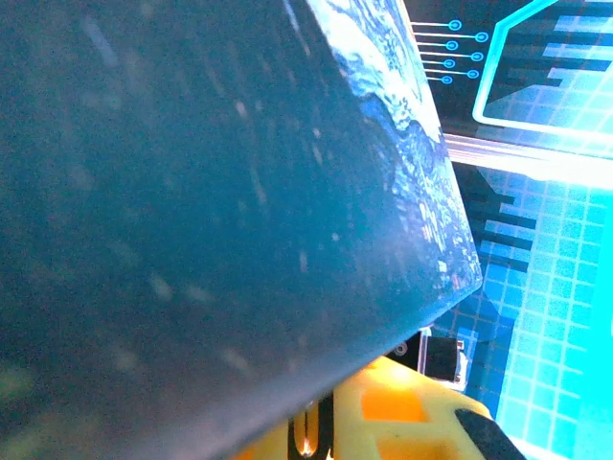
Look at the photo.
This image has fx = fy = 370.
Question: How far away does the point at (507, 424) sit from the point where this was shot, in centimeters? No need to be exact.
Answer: around 59 centimeters

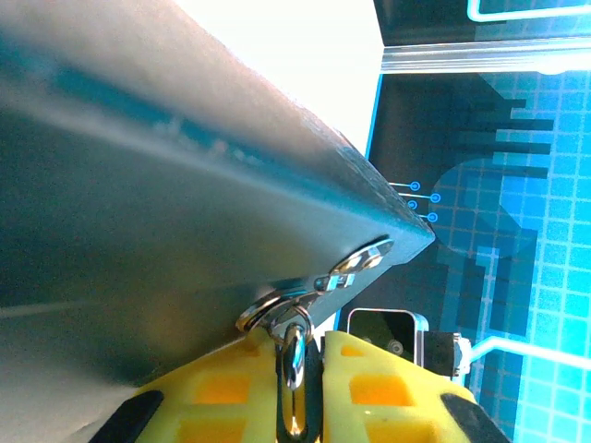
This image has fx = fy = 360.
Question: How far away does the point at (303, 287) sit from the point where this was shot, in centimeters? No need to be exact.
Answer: around 8 centimeters

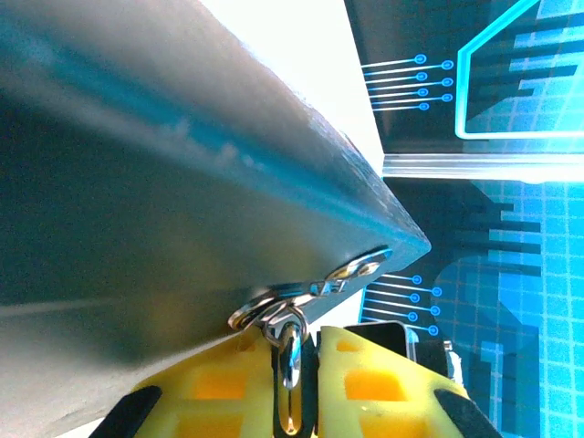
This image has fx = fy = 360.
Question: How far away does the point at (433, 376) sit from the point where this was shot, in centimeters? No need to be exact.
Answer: around 7 centimeters

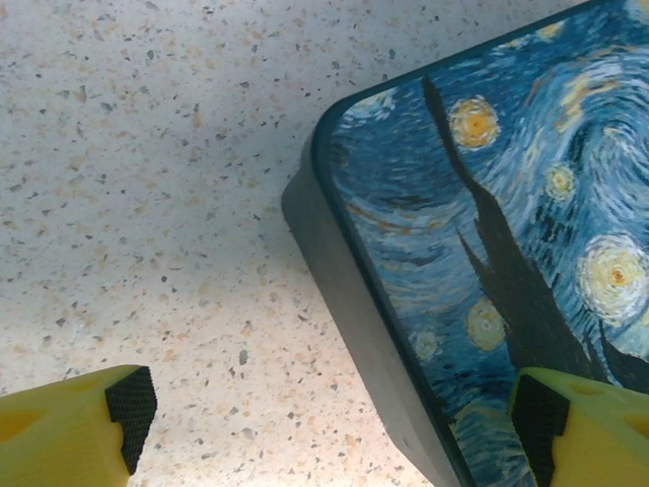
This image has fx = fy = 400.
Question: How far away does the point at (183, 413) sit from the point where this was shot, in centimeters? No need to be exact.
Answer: around 14 centimeters

